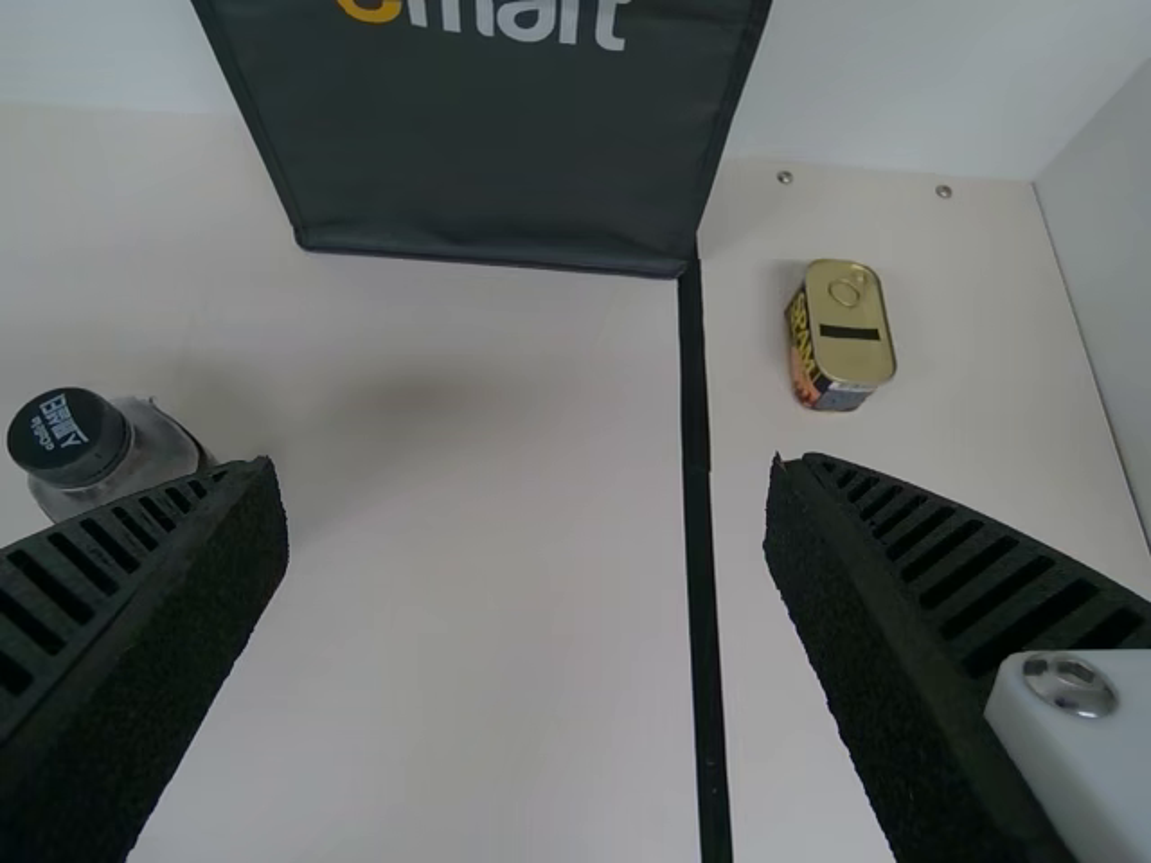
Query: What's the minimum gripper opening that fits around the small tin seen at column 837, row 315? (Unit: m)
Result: 0.063
